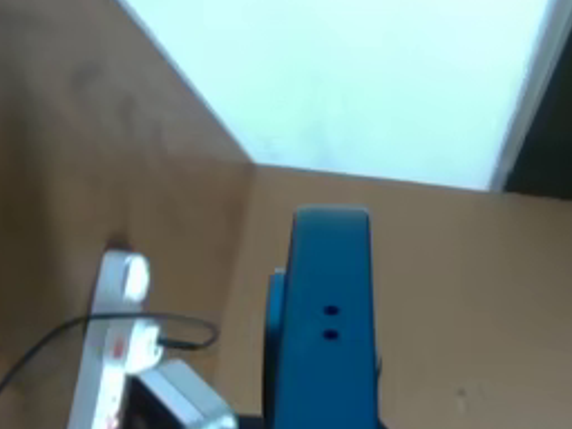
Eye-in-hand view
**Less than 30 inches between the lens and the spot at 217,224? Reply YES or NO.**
NO

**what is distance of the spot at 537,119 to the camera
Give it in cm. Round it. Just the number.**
100

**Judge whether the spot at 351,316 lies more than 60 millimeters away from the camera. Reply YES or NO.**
YES

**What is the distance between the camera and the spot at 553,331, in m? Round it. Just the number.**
0.98

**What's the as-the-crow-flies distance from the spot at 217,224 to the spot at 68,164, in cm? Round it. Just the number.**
42

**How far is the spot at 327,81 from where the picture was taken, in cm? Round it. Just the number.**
75

